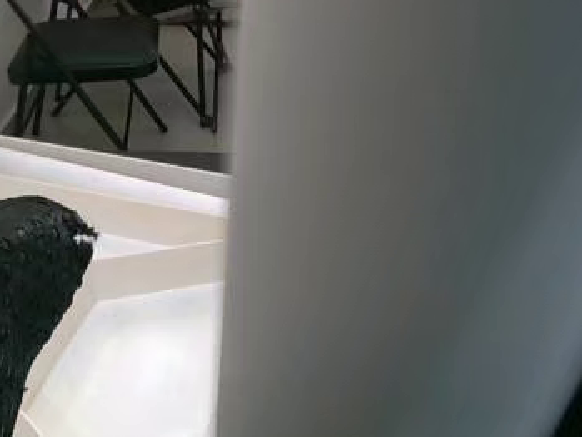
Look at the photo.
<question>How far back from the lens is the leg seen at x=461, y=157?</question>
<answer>5.3 centimeters or so.</answer>
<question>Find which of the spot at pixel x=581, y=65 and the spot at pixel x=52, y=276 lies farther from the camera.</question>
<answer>the spot at pixel x=52, y=276</answer>
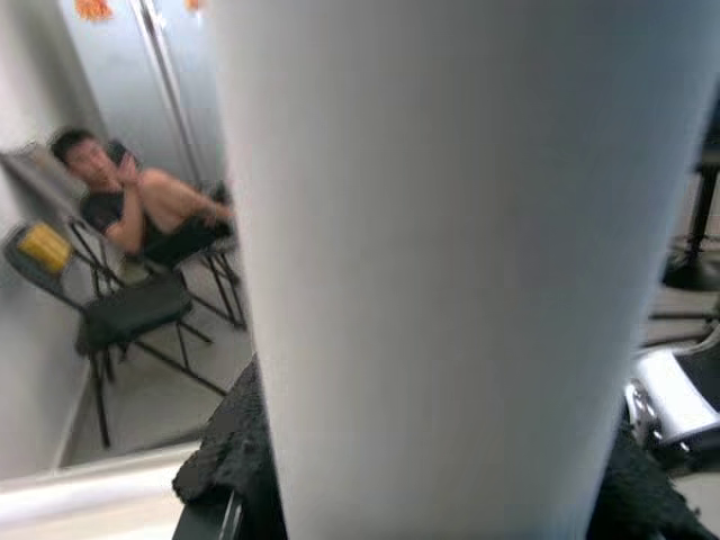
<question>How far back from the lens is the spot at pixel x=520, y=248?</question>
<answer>4.4 centimeters or so.</answer>
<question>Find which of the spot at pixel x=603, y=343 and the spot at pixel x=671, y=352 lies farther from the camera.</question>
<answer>the spot at pixel x=671, y=352</answer>
